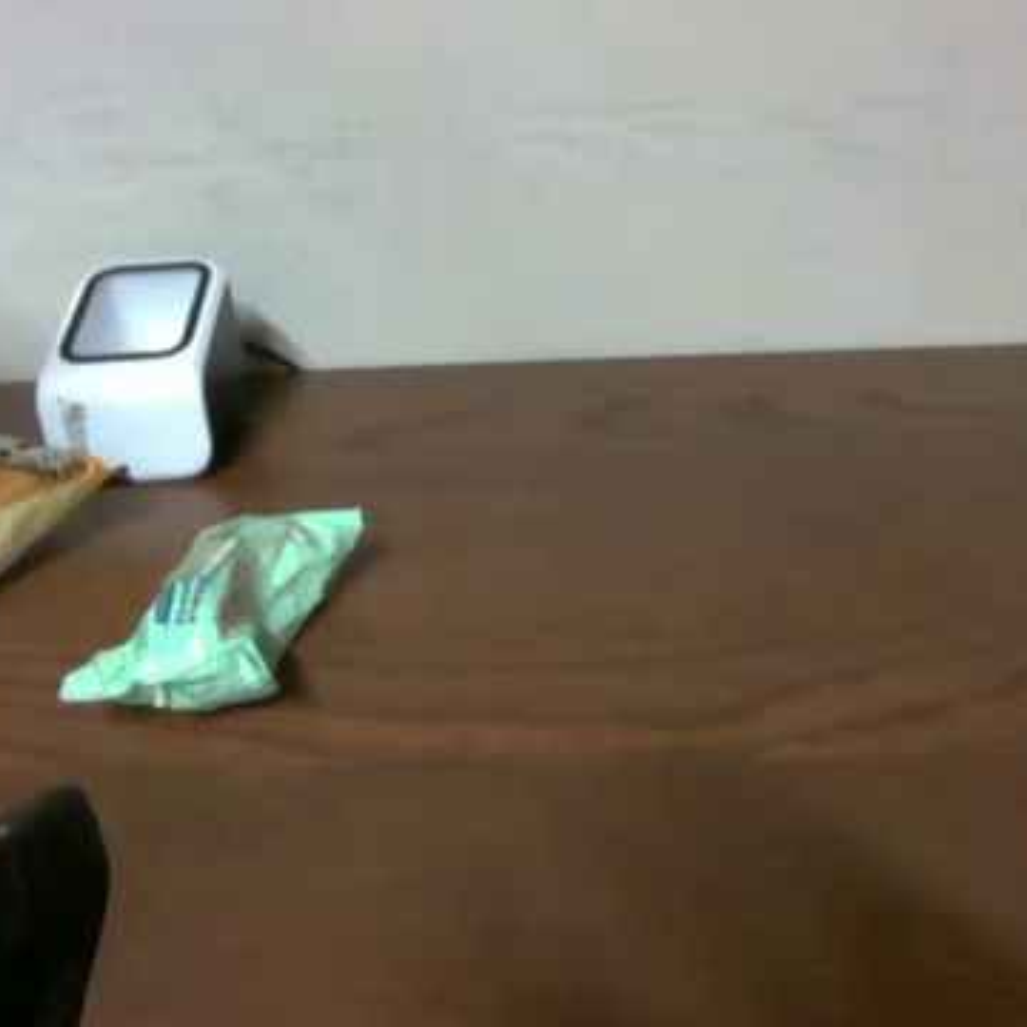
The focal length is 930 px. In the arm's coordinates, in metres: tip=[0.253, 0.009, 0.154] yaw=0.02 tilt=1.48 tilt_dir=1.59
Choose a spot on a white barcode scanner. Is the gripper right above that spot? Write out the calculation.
White barcode scanner: pixel (144, 366)
Where the gripper would land: below the image
Gap right in the image ≈ -0.213 m
Gap up in the image ≈ 0.381 m
Image right, in the arm's axes = (cos(yaw), sin(yaw)) = (cos(0.02), sin(0.02)) = (1.000, 0.020)
Image up, in the arm's axes = (-sin(yaw), cos(yaw)) = (-0.020, 1.000)
Move = gap right × image right + gap up × image up = -0.213 × (1.000, 0.020) + 0.381 × (-0.020, 1.000) = (-0.221, 0.377) m
New position = tip + move = (0.253, 0.009) + (-0.221, 0.377) = (0.032, 0.386) m
Length of the move = √((-0.221)² + 0.377²) = 0.437 m
Lined up (within 0.02 m)? 0.437 ≥ 0.02, so no
